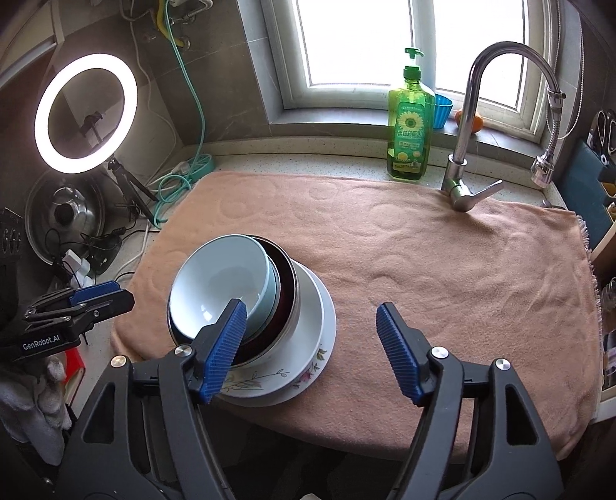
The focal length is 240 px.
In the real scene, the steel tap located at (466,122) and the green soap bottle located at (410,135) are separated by 0.125 m, point to point.
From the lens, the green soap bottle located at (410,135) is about 0.386 m away.
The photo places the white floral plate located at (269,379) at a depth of 0.218 m.
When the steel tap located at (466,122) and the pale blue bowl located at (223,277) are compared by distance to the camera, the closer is the pale blue bowl.
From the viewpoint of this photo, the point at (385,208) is 0.383 m away.
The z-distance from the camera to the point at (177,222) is 0.441 m.
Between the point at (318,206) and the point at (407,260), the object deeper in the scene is the point at (318,206).
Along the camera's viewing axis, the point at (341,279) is 0.315 m out.
